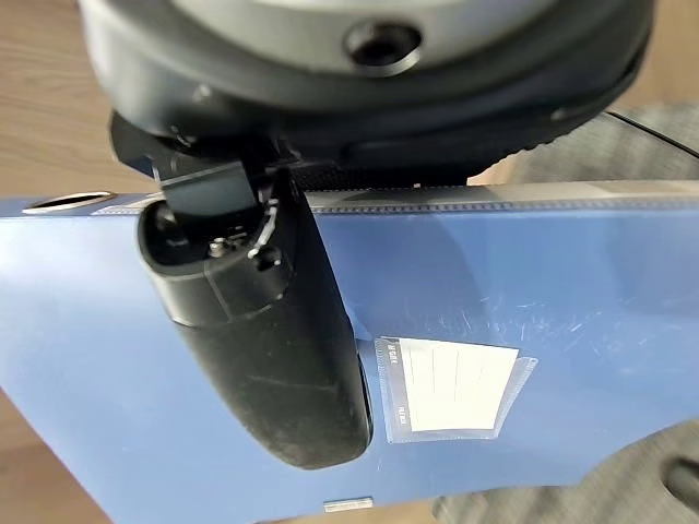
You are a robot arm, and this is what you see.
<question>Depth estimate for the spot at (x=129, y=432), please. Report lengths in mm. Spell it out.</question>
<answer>one hundred forty-two millimetres</answer>
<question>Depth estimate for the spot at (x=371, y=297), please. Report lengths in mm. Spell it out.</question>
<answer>one hundred eight millimetres</answer>
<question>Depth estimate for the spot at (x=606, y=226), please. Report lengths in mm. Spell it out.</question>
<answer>ninety-two millimetres</answer>
